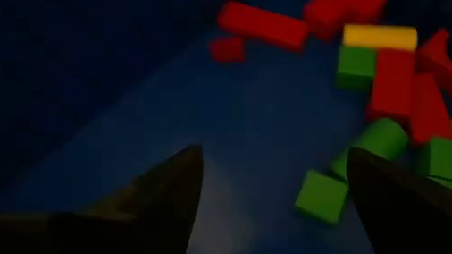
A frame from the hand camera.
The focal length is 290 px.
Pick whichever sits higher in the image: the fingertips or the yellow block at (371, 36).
The yellow block at (371, 36)
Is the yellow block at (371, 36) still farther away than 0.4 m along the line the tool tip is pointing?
No
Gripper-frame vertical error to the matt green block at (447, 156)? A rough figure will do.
Down by 0.05 m
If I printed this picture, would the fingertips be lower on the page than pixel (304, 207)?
No
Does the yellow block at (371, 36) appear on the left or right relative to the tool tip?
Right
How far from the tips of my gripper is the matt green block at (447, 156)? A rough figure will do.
0.16 m
